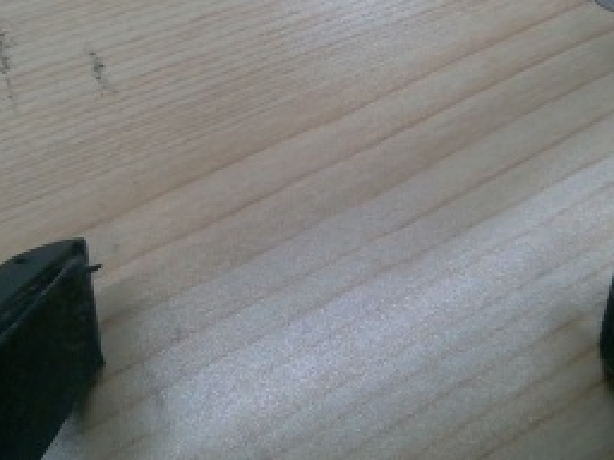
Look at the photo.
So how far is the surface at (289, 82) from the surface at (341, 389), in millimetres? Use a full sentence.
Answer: The 3D distance between the surface at (289, 82) and the surface at (341, 389) comes to 73 mm.
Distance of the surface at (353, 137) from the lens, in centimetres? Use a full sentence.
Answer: From the viewpoint of this photo, the surface at (353, 137) is 11.9 cm away.
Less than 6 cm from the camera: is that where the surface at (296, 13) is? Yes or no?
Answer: No
